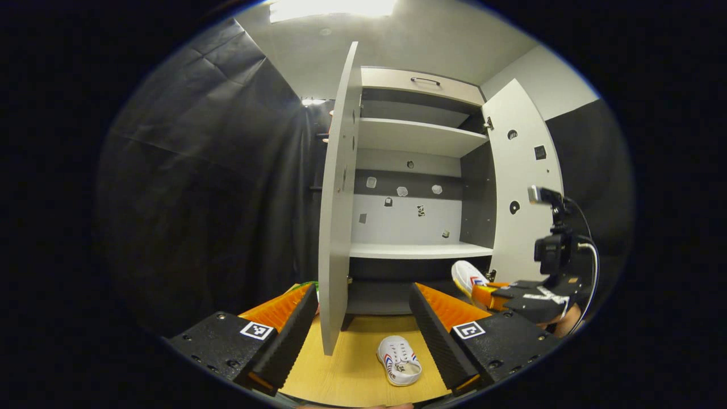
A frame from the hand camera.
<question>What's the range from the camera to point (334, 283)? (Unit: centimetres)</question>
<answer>24.7 centimetres</answer>
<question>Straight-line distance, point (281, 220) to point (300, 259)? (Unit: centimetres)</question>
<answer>29.6 centimetres</answer>
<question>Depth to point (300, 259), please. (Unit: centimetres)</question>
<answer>101.2 centimetres</answer>
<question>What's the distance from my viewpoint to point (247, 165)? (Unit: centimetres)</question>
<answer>63.7 centimetres</answer>
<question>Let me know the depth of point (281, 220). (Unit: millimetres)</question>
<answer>930 millimetres</answer>
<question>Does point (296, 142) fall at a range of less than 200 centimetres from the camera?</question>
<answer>yes</answer>
